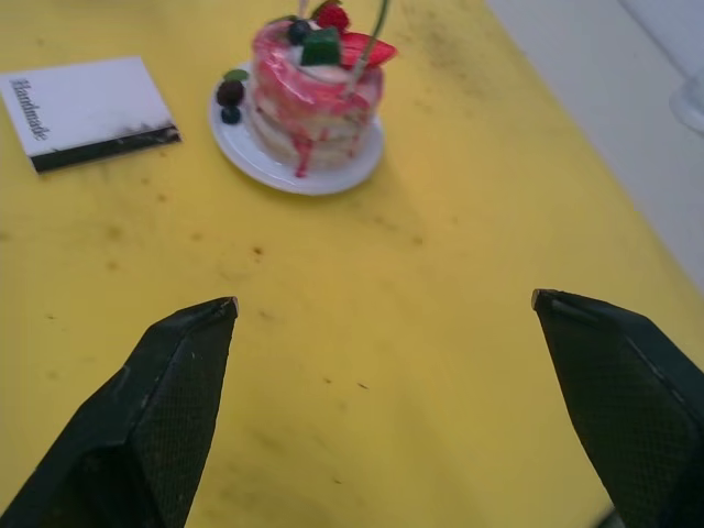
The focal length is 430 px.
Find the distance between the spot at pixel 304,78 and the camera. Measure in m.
0.234

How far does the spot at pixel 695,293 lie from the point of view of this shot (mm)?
346

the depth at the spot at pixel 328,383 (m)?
0.232

